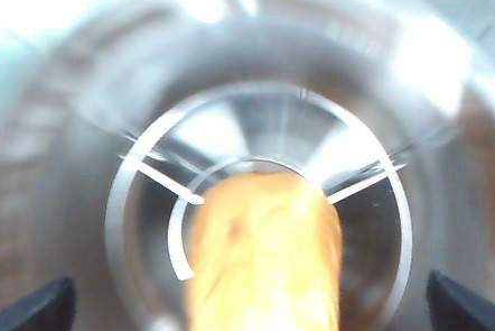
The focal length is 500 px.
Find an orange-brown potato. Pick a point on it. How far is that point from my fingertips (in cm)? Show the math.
Where the fingertips would meet: pixel (254, 291), depth ≈ 12.3 cm
Orange-brown potato: pixel (264, 307), depth ≈ 13.3 cm
Ahead = object depth - fingertip depth = 13.3 - 12.3 = 1.0 cm
Right of the fingertips ≈ 0.3 cm
Down from the fingertips ≈ 0.7 cm
Total distance = √(ahead² + right² + down²) = √(1.0² + 0.3² + 0.7²) = 1.3 cm
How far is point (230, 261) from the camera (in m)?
0.141
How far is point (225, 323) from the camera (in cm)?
13.5
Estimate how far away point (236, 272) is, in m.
0.139
